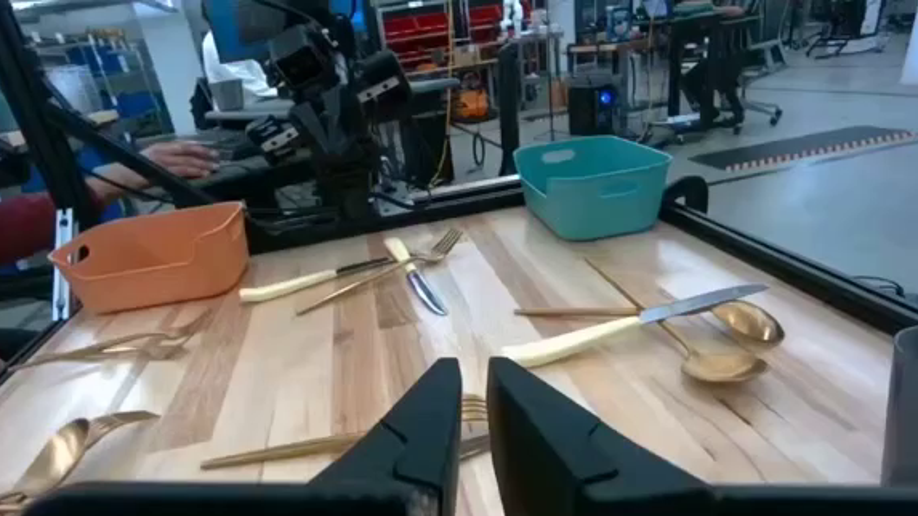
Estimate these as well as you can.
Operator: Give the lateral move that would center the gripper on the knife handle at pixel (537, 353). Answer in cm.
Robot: Best guess: 7.2 centimetres to the right.
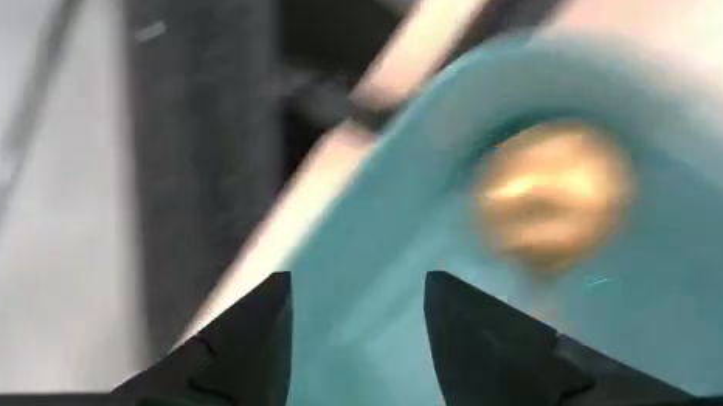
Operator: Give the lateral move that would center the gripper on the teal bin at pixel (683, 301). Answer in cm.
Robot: Best guess: 12.0 centimetres to the right.
